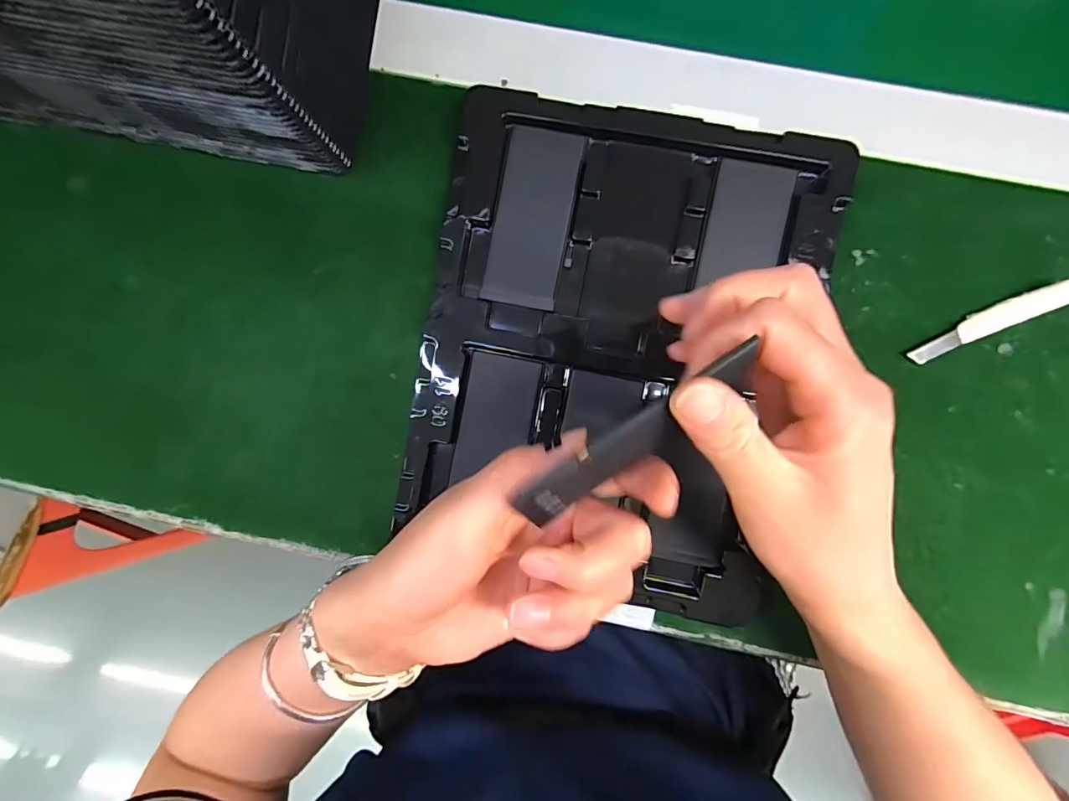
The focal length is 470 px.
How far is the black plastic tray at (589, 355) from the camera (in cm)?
27.5
